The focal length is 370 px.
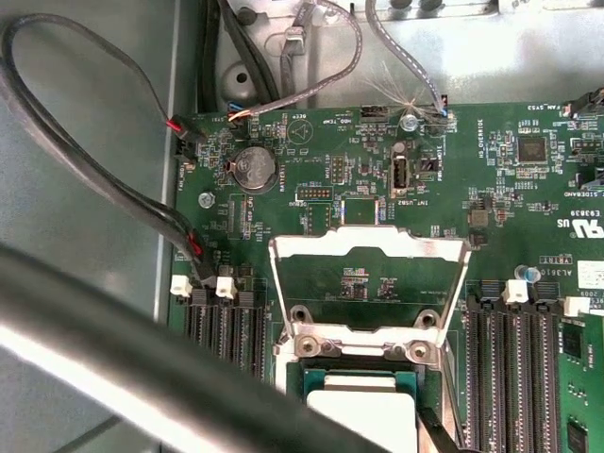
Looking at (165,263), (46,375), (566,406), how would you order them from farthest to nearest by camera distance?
(165,263), (566,406), (46,375)

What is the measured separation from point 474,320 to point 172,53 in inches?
7.28

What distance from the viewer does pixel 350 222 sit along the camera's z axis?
168 mm

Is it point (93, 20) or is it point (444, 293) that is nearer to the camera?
point (93, 20)

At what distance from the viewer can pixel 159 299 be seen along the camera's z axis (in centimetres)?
17.1

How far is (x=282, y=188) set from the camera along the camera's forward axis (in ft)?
0.572

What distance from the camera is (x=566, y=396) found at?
14.0 cm

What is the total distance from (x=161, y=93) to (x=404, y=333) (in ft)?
0.497

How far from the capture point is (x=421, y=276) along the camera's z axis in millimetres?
161

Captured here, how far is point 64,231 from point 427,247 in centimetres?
11.2

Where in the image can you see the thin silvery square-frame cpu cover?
[368,247]

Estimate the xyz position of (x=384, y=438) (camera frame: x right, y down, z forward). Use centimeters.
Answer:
(3.1, 7.9, 14.2)

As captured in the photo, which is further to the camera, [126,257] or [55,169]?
[126,257]

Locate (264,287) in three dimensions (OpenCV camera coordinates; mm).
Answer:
(-17, 26, 170)

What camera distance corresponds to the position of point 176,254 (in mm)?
178

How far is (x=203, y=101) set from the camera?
198 millimetres

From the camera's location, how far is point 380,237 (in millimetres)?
109

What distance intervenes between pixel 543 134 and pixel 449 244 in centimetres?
9.1

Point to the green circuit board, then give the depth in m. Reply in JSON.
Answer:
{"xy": [311, 141], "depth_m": 0.175}
